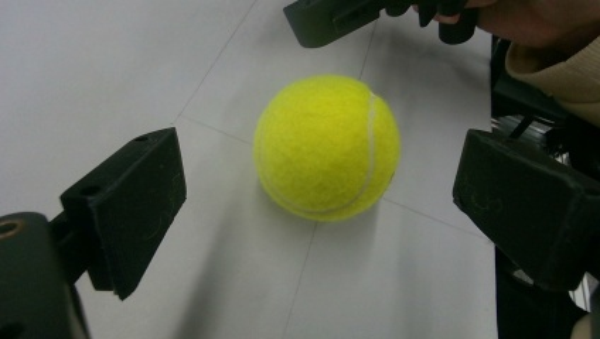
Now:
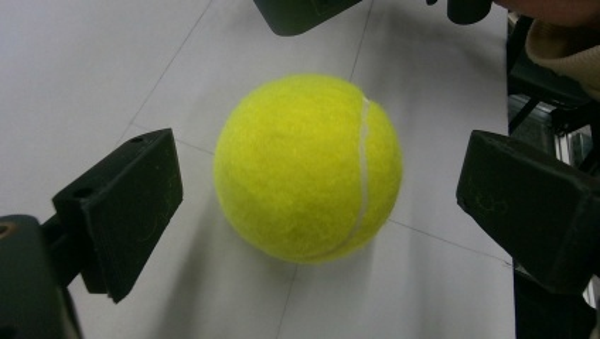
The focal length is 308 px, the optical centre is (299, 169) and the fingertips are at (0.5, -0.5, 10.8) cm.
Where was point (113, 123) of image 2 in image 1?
[165, 115]
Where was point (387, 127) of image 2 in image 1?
[388, 113]
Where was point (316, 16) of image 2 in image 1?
[335, 33]
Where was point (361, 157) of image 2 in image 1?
[369, 131]
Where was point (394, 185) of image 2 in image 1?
[394, 155]
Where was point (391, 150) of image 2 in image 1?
[391, 130]
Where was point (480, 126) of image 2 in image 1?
[473, 127]
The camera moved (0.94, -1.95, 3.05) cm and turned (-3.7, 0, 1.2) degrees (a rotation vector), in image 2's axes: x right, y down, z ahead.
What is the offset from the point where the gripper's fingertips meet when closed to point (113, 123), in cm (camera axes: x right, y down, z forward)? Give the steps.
Same point in image 1: (165, 115)
Lens distortion: small
Corrected for the turn = (165, 115) rotated by (3.7, 0, -1.2) degrees = (162, 97)
Disparity in x = 162 - 113 = 49 px
Pixels from centre = 162 - 299 = -137 px
Depth = (focal length × move right - pixels from centre × move ahead) / disparity = (308 × 0.94 - (-137) × 3.05) / 49 = (289.52 - (-417.85)) / 49 = 707.37 / 49 = 14.4 cm
Right of the camera = (x - centre x) × depth / focal length = (113 - 299) × 14.4 / 308 = -8.7 cm
Down from the camera = (y - centre y) × depth / focal length = (123 - 169) × 14.4 / 308 = -2.2 cm
Offset = (right, down, depth) - fingertips = (-8.7, -2.2, 14.4) - (0.5, -0.5, 10.8) = (-9.2, -1.7, 3.6) cm
If I closed now, would that point be between the fingertips? no
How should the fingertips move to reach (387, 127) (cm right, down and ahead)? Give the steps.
Same point in image 1: (388, 113)
Lens distortion: small
Corrected for the turn = (388, 113) rotated by (3.7, 0, -1.2) degrees = (388, 90)
Disparity in y = 90 - 127 = -37 px
Pixels from centre = 90 - 169 = -79 px
Depth = (focal length × move down - pixels from centre × move ahead) / disparity = (308 × (-1.95) - (-79) × 3.05) / (-37) = (-600.6 - (-240.95)) / (-37) = -359.65 / (-37) = 9.7 cm
Right of the camera = (x - centre x) × depth / focal length = (387 - 299) × 9.7 / 308 = 2.8 cm
Down from the camera = (y - centre y) × depth / focal length = (127 - 169) × 9.7 / 308 = -1.3 cm
Offset = (right, down, depth) - fingertips = (2.8, -1.3, 9.7) - (0.5, -0.5, 10.8) = (2.3, -0.8, -1.1) cm
If I closed now, would that point be between the fingertips? maybe
